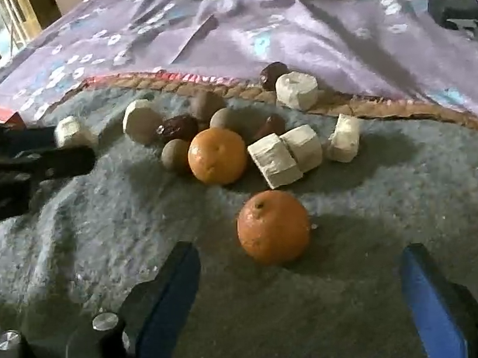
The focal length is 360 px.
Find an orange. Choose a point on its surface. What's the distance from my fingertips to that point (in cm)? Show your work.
Where the fingertips would meet: pixel (295, 257), depth: about 12.9 cm
Orange: pixel (271, 221), depth: about 15.4 cm
Ahead = object depth - fingertip depth = 15.4 - 12.9 = 2.5 cm
Right of the fingertips: about -1.0 cm
Down from the fingertips: about -0.9 cm
Straight-line distance = sqrt(ahead^2 + right^2 + down^2) = sqrt(2.5^2 + (-1.0)^2 + (-0.9)^2) = 2.8 cm
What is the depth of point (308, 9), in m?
0.349
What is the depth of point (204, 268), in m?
0.173
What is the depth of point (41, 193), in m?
0.222
